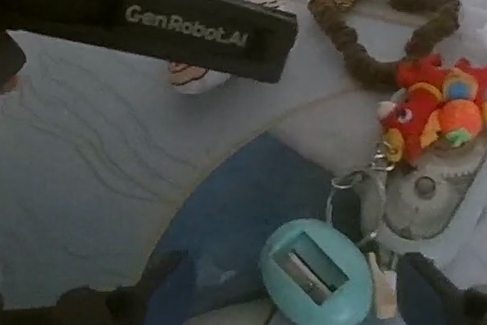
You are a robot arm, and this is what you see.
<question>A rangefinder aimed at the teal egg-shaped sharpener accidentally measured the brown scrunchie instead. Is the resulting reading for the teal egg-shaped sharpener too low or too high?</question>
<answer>too high</answer>
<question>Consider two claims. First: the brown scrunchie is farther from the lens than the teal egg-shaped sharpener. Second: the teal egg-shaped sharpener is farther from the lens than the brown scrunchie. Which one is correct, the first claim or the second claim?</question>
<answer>the first claim</answer>
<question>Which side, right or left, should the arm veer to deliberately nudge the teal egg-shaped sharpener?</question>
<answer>right</answer>
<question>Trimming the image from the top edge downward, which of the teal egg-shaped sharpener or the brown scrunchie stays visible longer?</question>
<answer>the teal egg-shaped sharpener</answer>
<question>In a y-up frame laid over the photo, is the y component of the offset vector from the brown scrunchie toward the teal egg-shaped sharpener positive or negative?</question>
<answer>negative</answer>
